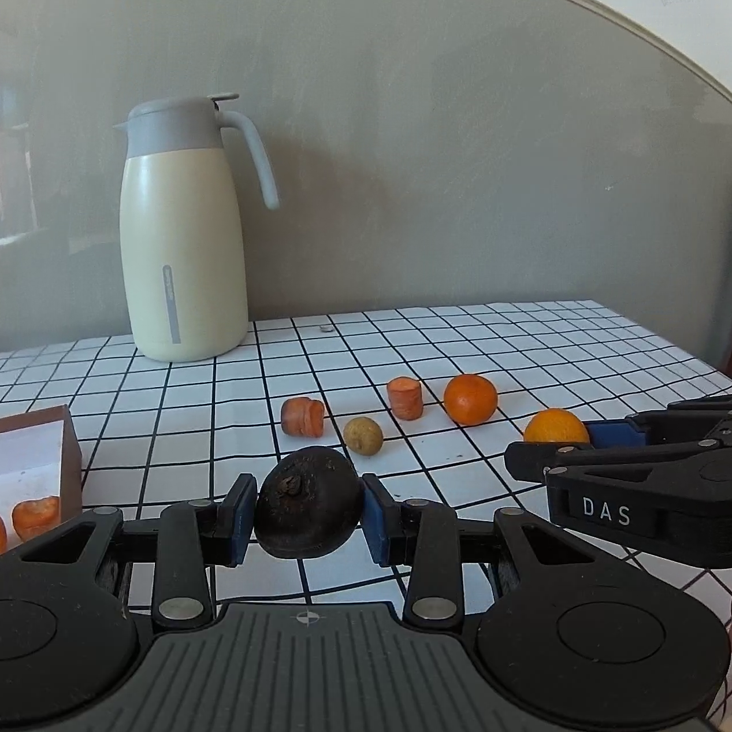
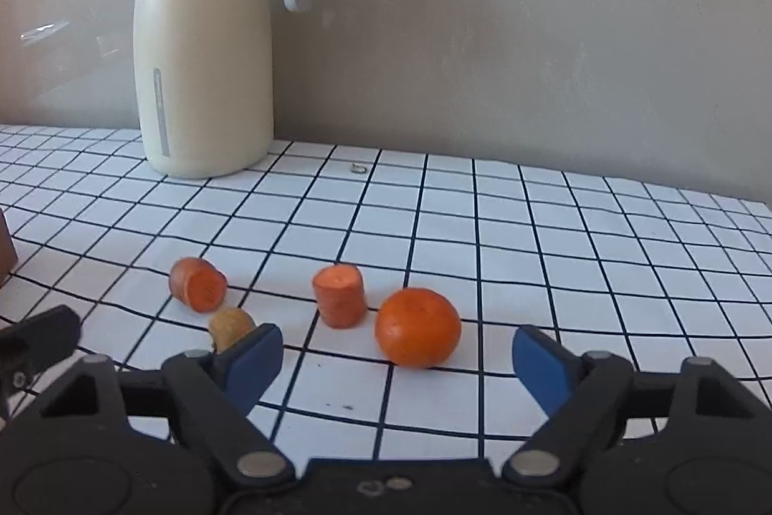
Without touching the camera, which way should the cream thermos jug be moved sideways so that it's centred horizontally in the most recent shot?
right
